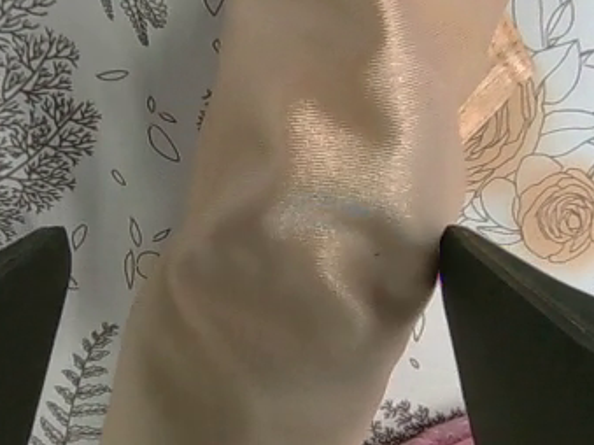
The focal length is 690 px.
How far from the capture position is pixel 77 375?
0.184 metres

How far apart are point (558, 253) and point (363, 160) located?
0.307ft

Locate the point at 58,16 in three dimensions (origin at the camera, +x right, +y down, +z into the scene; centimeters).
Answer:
(-5.7, -4.9, 15.7)

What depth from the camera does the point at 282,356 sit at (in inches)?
5.42

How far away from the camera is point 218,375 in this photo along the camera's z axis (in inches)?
5.46

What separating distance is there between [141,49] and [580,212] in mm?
129

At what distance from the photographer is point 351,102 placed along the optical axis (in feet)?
0.428

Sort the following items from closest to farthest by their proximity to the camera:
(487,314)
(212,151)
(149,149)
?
(487,314) < (212,151) < (149,149)

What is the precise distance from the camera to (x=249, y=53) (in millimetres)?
137

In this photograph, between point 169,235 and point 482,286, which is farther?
point 169,235

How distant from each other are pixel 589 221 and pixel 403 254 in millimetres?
85

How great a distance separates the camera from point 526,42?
0.592ft

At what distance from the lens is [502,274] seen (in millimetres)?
116

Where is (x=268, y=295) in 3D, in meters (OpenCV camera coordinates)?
(-0.006, 0.014, 0.135)

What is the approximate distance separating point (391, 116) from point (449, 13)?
0.024 metres

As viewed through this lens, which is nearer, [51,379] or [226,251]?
[226,251]

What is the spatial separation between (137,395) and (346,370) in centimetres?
4.4

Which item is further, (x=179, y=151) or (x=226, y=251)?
(x=179, y=151)

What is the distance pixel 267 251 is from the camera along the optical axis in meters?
0.132

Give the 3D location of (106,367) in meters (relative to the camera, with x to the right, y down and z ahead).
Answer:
(-0.051, 0.038, 0.185)

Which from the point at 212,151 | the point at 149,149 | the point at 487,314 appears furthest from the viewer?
the point at 149,149

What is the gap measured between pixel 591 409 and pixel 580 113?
0.403ft

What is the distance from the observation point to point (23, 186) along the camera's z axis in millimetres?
167
